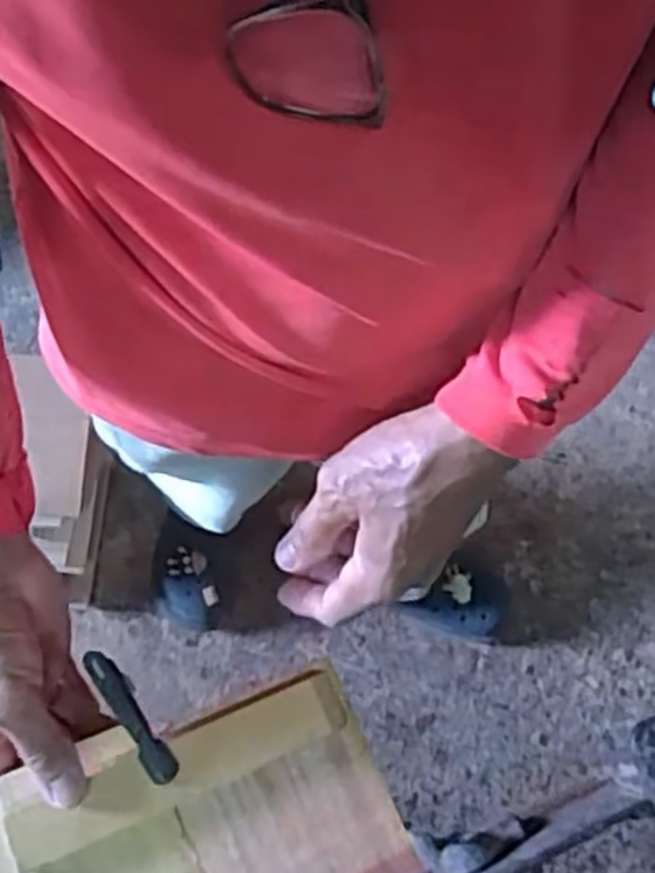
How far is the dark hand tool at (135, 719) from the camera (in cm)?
49.0
